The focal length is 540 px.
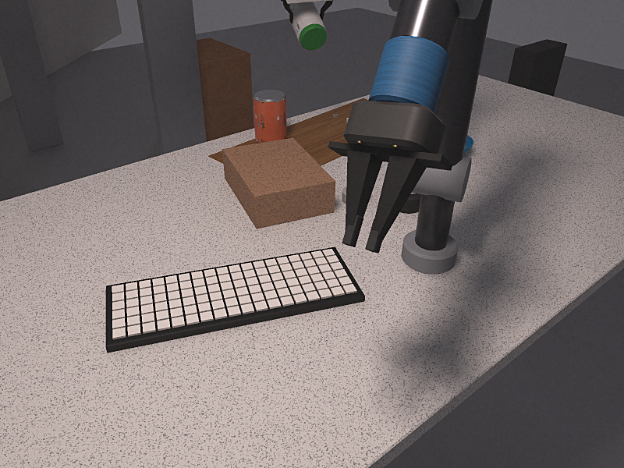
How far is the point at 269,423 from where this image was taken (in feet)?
2.018

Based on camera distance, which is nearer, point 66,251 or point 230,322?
point 230,322

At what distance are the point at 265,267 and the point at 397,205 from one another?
0.429m

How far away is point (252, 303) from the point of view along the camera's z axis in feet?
2.516

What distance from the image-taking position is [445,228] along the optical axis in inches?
32.48

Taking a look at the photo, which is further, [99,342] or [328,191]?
[328,191]

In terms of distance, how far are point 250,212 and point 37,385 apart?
0.440 metres

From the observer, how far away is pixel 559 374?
185.1cm

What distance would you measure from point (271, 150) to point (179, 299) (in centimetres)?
41.3

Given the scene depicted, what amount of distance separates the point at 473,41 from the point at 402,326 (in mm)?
384

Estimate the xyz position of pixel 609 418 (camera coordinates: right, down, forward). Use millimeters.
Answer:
(934, 579, 1700)

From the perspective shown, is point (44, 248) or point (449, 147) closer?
point (449, 147)

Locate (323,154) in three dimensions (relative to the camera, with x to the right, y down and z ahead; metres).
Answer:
(0.025, -0.177, 1.211)

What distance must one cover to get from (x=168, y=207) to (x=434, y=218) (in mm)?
495

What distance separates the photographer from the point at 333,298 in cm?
77.8

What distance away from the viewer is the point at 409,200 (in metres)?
0.985

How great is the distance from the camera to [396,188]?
42.8 cm

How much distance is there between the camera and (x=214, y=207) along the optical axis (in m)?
1.015

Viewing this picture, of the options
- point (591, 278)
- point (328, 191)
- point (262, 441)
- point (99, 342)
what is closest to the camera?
point (262, 441)

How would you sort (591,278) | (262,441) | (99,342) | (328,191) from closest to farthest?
(262,441)
(99,342)
(591,278)
(328,191)

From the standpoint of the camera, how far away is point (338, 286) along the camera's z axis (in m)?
0.799

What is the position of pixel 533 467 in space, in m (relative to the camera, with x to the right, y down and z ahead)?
(0.634, 0.670, 1.554)

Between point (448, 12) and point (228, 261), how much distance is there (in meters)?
0.547
